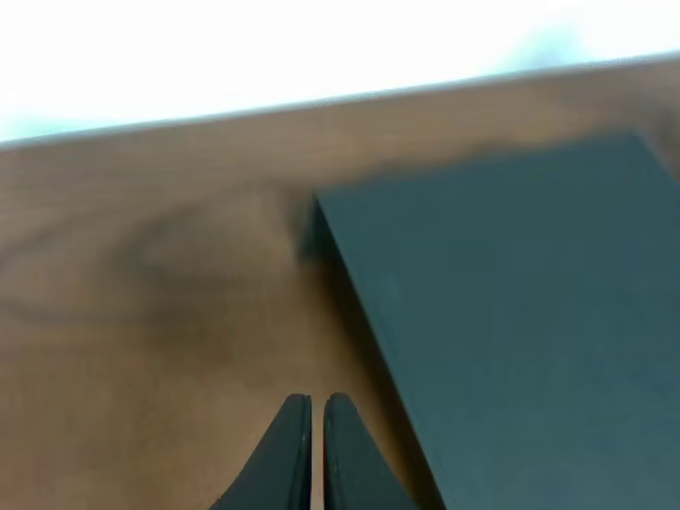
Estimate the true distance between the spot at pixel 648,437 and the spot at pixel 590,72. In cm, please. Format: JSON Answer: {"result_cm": 37.3}
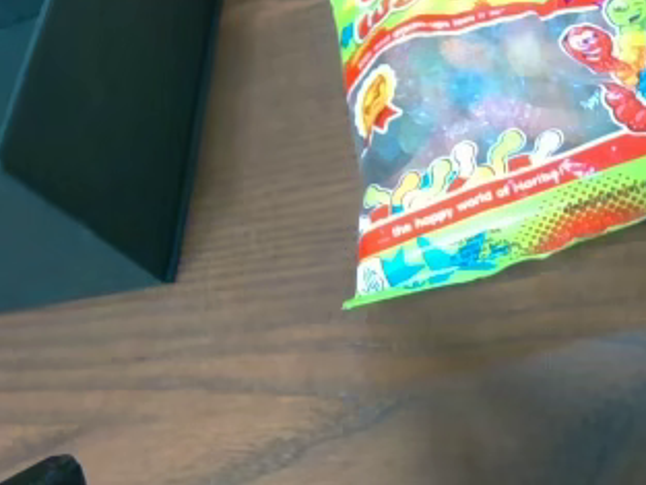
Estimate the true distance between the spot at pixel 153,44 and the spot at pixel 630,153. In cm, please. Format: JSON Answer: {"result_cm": 18.2}
